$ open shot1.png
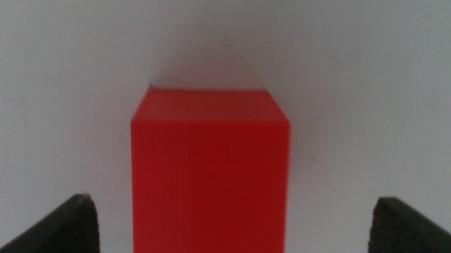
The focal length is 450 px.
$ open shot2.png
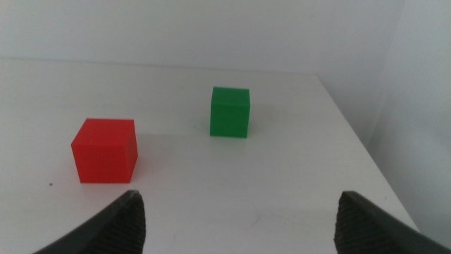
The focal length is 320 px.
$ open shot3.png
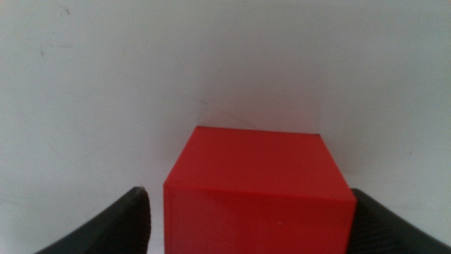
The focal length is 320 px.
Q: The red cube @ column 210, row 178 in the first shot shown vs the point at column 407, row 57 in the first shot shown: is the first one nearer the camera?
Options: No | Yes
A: Yes
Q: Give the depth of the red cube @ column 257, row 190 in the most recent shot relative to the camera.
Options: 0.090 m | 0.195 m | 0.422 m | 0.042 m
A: 0.090 m
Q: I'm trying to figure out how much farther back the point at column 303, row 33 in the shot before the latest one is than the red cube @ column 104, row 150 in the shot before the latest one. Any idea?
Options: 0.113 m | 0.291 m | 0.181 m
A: 0.291 m
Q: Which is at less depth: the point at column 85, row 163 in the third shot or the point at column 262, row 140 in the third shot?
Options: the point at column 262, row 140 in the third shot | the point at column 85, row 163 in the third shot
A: the point at column 262, row 140 in the third shot
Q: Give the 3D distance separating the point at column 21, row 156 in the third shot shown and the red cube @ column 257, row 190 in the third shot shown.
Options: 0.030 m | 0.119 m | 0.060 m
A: 0.119 m
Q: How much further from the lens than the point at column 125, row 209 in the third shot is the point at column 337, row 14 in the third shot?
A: 0.020 m
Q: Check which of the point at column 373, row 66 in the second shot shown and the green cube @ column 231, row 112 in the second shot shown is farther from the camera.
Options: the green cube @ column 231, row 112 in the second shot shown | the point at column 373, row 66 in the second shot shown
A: the point at column 373, row 66 in the second shot shown
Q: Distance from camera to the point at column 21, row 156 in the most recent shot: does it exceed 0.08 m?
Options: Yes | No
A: Yes
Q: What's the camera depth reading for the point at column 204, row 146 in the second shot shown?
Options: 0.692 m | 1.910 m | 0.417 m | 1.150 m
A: 0.417 m
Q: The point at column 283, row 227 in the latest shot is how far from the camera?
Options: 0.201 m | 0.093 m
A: 0.093 m
